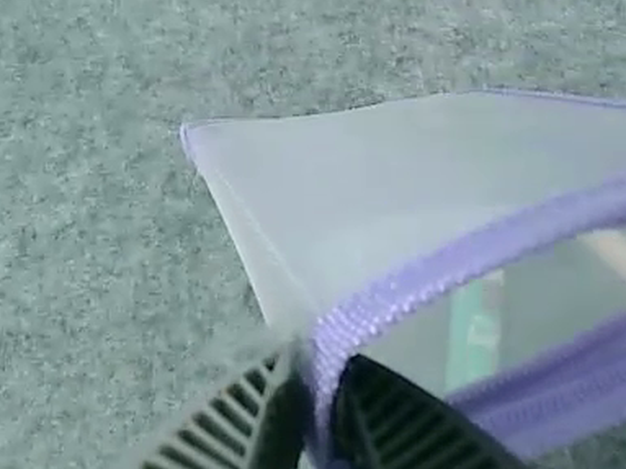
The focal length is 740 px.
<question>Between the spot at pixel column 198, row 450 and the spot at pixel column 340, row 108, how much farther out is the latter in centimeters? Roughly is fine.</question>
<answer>Measured from the camera, the spot at pixel column 340, row 108 sits behind the spot at pixel column 198, row 450 by 23 cm.</answer>
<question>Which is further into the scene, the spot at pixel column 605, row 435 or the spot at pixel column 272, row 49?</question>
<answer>As for the spot at pixel column 605, row 435 and the spot at pixel column 272, row 49, the farther away is the spot at pixel column 272, row 49.</answer>
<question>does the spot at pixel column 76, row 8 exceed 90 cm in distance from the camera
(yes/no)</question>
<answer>no</answer>
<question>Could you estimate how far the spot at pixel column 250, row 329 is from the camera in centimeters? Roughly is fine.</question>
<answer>The range from the camera to the spot at pixel column 250, row 329 is 30 cm.</answer>
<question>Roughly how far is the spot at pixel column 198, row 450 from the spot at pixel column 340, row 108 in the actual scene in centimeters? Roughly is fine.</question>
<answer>From the spot at pixel column 198, row 450 to the spot at pixel column 340, row 108 it is 24 cm.</answer>
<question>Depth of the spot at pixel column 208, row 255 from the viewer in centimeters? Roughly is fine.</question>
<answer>The spot at pixel column 208, row 255 lies at roughly 31 cm from the camera.</answer>
